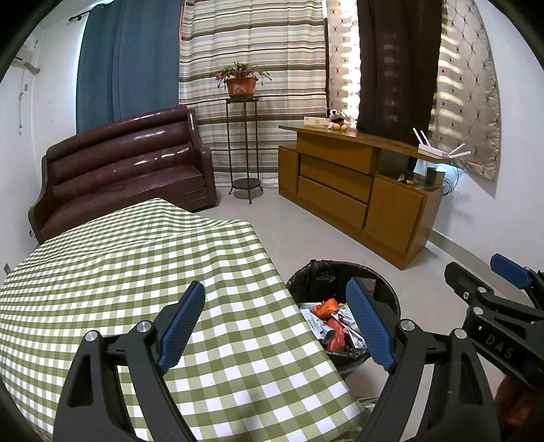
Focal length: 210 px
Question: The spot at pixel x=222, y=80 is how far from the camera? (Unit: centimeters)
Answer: ~155.2 cm

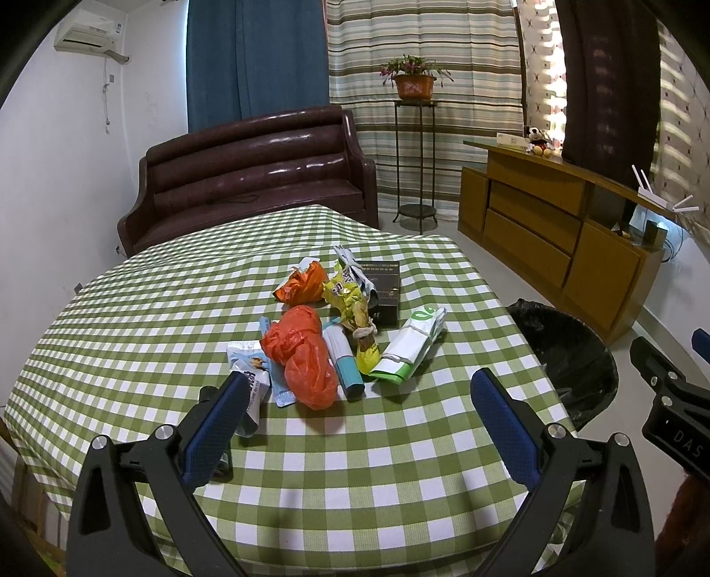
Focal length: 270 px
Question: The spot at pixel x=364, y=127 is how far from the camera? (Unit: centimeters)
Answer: ~198.0 cm

